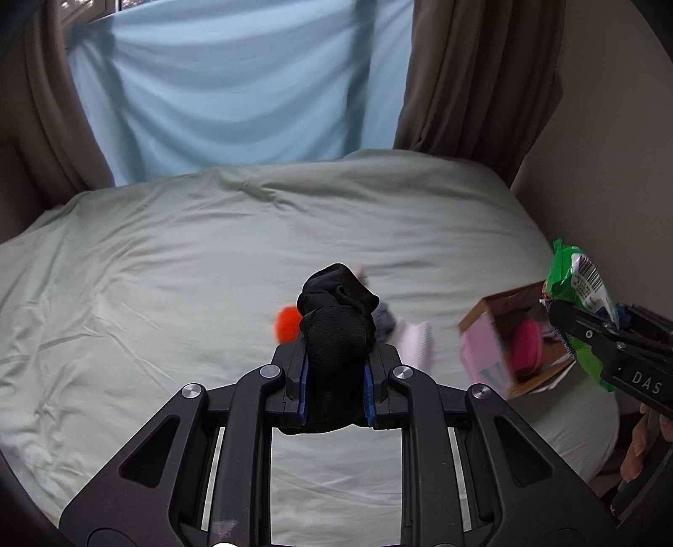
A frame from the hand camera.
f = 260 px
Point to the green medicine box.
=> I can't see the green medicine box here.
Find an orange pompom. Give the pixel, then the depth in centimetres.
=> x=287, y=324, 37.0 cm
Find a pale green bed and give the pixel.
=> x=168, y=295
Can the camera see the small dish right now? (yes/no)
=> No.
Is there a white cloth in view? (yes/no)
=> Yes.
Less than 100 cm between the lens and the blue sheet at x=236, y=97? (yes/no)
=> Yes.
